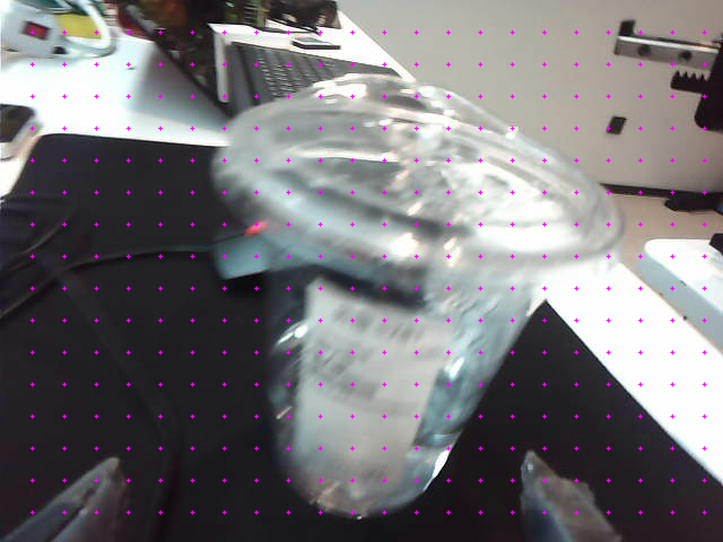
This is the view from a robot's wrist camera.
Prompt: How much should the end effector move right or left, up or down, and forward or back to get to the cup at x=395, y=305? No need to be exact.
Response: 14 millimeters right, 22 millimeters up and 24 millimeters forward.

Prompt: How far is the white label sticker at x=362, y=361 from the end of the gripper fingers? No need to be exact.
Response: Approximately 30 millimeters.

